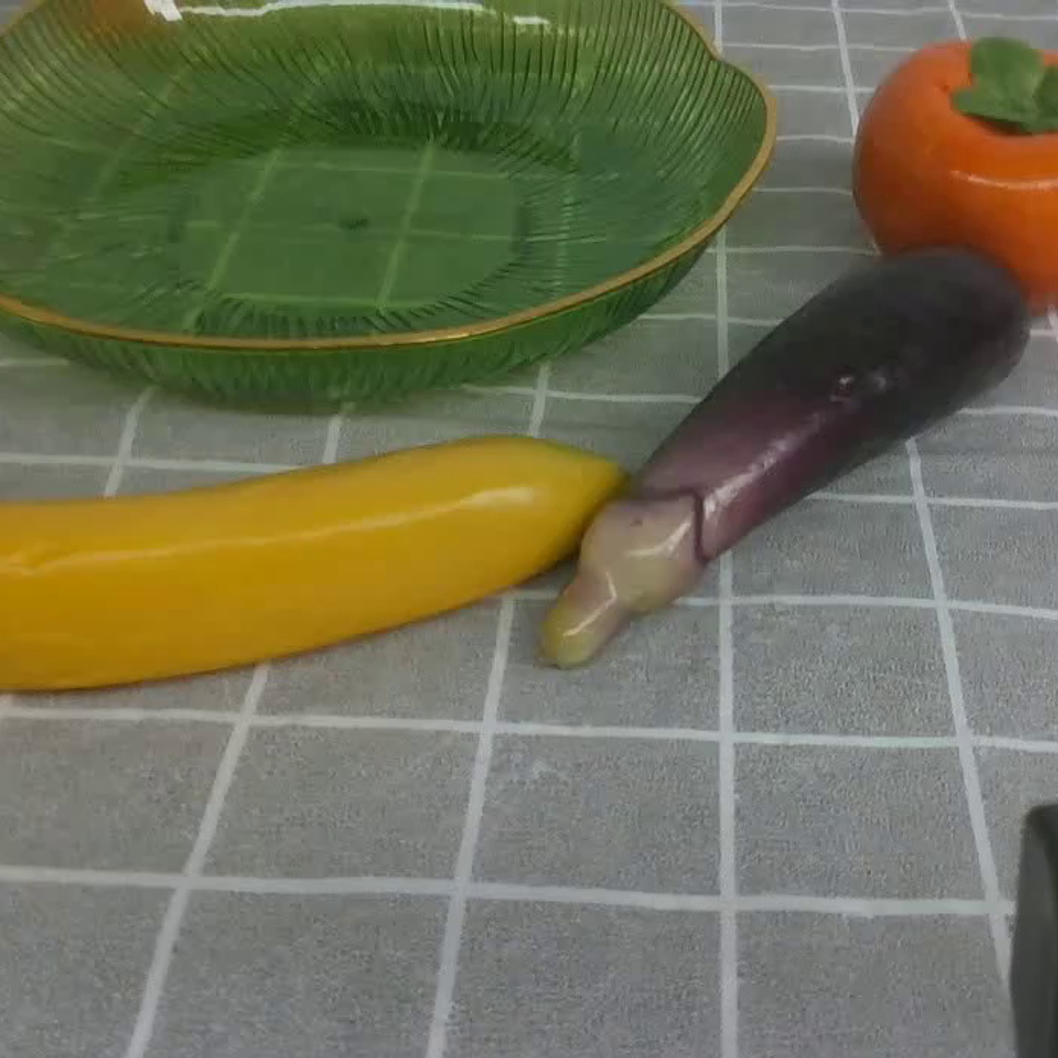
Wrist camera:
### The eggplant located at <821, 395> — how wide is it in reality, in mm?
34 millimeters

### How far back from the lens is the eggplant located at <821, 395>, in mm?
315 millimeters

